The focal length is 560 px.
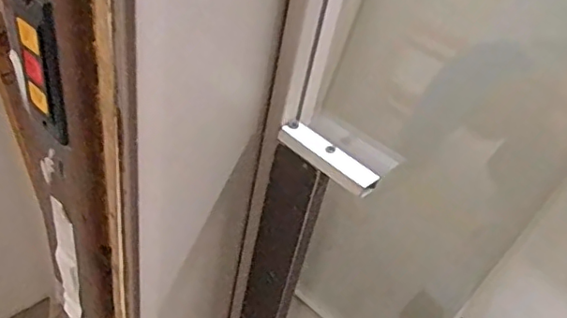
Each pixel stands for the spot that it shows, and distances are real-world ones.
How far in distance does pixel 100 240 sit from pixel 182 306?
0.10m

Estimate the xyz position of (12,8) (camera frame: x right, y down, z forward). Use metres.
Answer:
(-0.153, -0.086, 0.301)

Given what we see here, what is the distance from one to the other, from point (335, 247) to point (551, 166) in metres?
0.65

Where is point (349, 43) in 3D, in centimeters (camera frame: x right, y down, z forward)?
(14.8, -27.8, 143.8)

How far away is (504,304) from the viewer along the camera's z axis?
68.96 inches

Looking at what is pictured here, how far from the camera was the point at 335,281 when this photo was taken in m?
1.79

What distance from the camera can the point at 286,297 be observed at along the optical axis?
1.550 ft

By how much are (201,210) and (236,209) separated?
4.2cm

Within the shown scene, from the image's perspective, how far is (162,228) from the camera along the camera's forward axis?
1.238ft

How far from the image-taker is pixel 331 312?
5.743 ft

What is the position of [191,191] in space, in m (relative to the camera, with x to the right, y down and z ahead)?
(-0.064, 0.022, 0.380)

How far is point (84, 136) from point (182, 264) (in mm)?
140

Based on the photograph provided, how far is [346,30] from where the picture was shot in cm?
141.3

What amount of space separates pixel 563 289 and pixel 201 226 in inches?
61.66

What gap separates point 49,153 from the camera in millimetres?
375

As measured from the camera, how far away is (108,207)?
36.0cm

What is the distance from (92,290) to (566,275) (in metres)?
1.57

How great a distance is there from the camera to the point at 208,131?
35.2 cm
